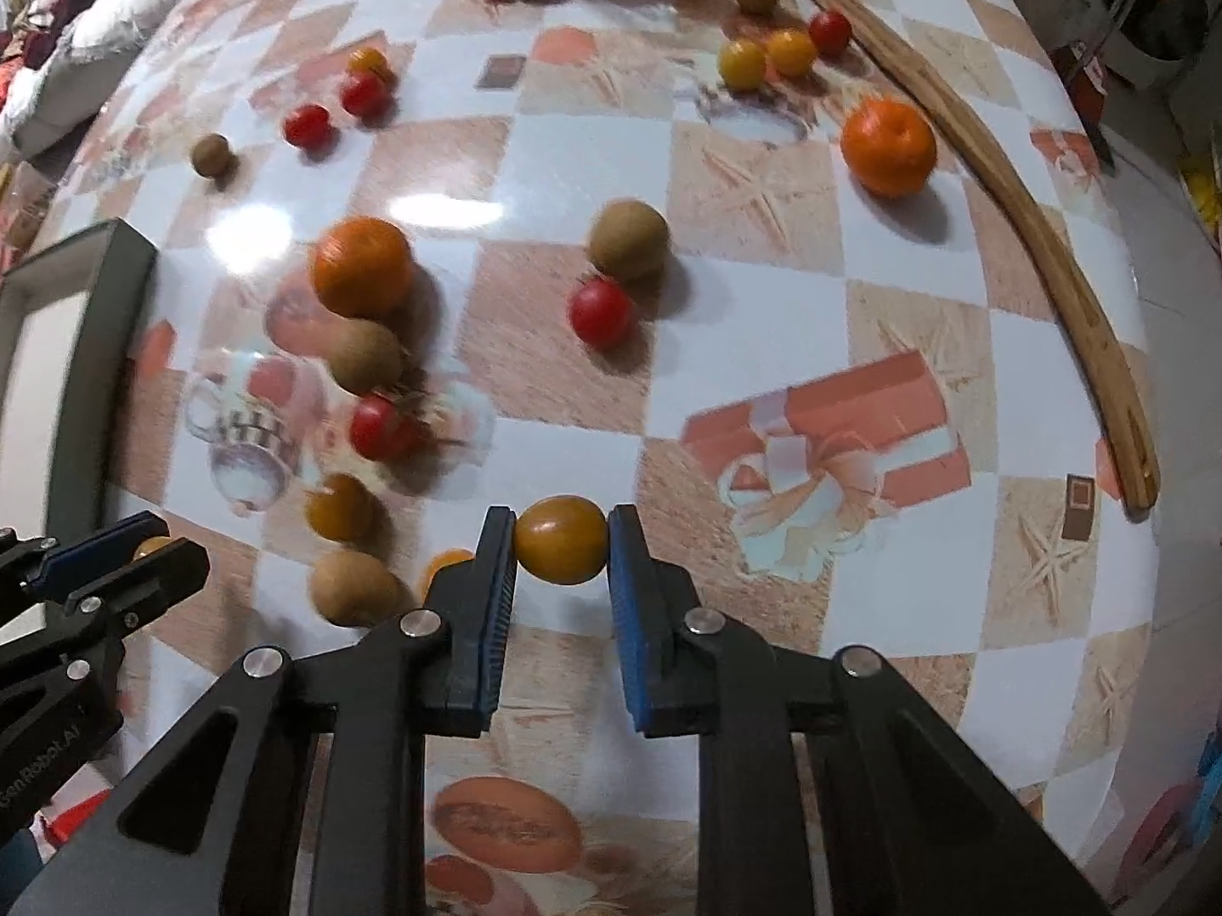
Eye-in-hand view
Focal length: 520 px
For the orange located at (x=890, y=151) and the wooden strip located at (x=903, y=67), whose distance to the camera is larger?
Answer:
The wooden strip
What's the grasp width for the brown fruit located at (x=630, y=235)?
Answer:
1.0 in
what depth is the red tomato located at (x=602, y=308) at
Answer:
6.1 in
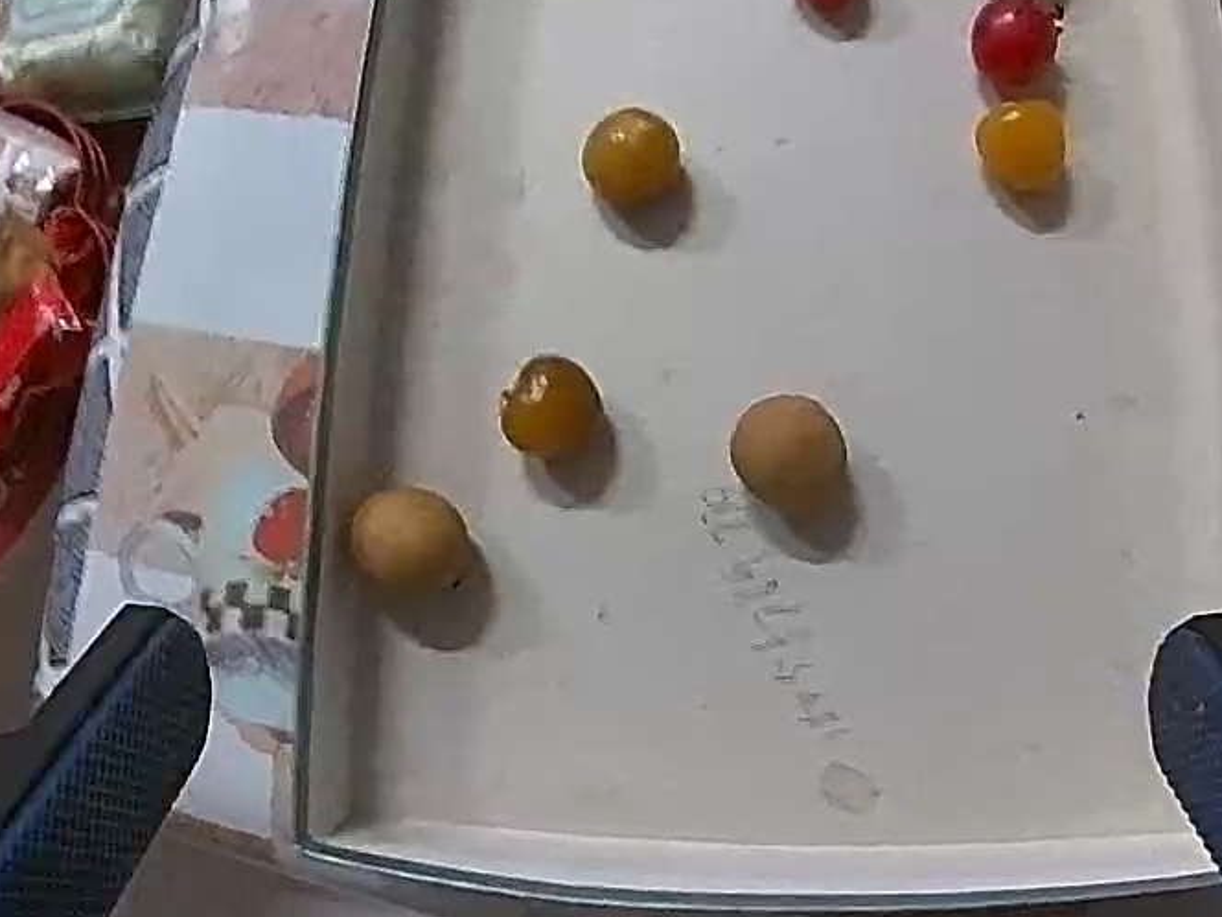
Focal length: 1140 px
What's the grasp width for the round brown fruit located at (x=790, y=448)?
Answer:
0.9 in
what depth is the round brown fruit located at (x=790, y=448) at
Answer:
9.2 in
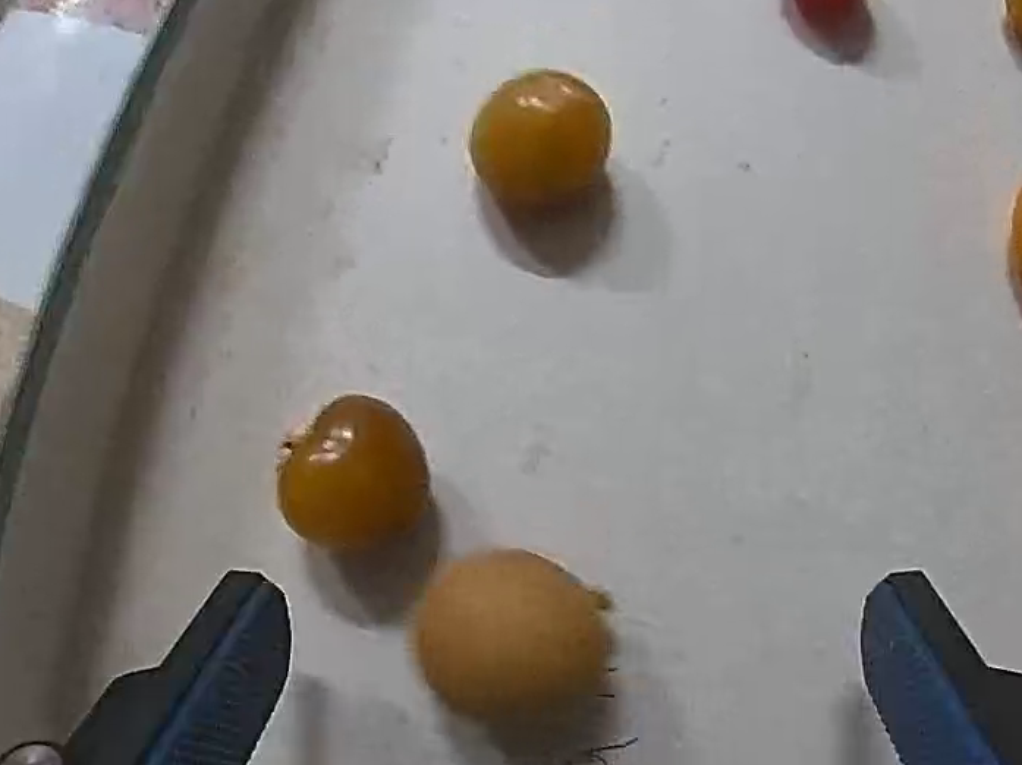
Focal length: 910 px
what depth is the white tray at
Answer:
5.8 in
